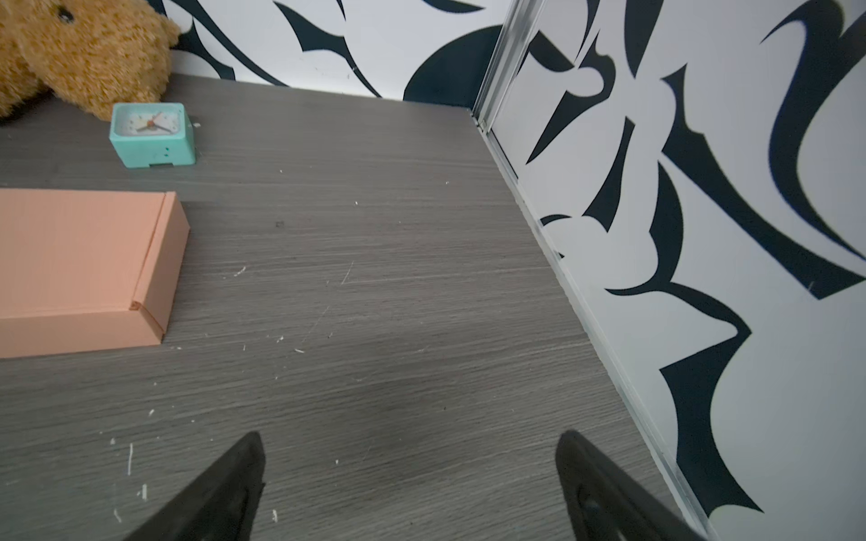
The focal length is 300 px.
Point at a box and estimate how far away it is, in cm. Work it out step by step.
Location: (91, 249)
Edges: (94, 191), (94, 349)
Apparent span = 349 − 191 = 158 px
Physical span ≈ 11.2 cm
Depth = focal length × physical span ÷ apparent span = 300 × 11.2 ÷ 158 = 21.3 cm
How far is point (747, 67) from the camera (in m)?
0.241
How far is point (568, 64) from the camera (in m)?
0.407
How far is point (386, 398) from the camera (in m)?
0.236
